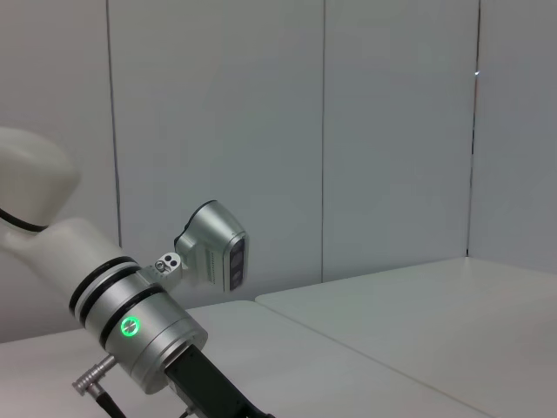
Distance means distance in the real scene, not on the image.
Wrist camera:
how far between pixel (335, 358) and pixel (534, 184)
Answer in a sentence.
That's roughly 65.2 cm.

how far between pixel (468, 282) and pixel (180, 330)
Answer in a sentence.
That's roughly 76.8 cm.

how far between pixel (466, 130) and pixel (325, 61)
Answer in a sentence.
That's roughly 39.0 cm.

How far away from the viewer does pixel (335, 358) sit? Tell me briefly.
67.2 cm from the camera.

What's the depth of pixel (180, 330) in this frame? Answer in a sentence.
I'd estimate 38.9 cm.

